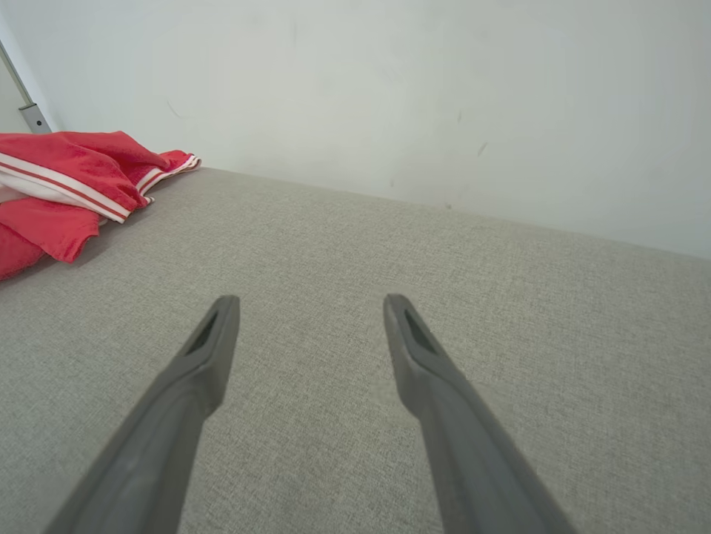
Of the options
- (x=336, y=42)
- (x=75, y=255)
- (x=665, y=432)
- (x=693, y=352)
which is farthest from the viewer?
(x=336, y=42)

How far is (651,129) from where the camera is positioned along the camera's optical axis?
1.235 feet

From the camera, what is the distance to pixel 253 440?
176mm

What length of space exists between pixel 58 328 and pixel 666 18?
56.2 centimetres

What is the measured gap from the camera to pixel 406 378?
8.8cm

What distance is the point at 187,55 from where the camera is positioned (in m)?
0.578

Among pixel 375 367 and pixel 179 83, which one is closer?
pixel 375 367

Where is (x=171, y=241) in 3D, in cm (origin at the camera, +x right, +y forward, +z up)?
(-16.9, 31.9, 2.3)

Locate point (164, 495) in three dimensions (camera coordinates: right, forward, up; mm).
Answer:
(-33, 59, -39)

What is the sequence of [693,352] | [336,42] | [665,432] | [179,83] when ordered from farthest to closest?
[179,83] > [336,42] > [693,352] > [665,432]

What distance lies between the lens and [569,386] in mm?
193

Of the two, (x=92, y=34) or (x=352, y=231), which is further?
(x=92, y=34)

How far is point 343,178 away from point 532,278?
15.19 inches

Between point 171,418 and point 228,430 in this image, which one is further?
point 228,430

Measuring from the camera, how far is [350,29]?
44.6cm

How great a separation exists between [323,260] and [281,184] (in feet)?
0.587

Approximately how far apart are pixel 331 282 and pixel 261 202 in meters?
0.164

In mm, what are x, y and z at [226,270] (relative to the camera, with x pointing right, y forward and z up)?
(-101, 278, -3)

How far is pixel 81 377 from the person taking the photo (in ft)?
0.684

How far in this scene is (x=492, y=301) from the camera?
24.3cm

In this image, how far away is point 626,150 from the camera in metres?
0.397

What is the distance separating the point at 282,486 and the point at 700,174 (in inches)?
18.79

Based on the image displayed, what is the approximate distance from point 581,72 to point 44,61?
1048mm
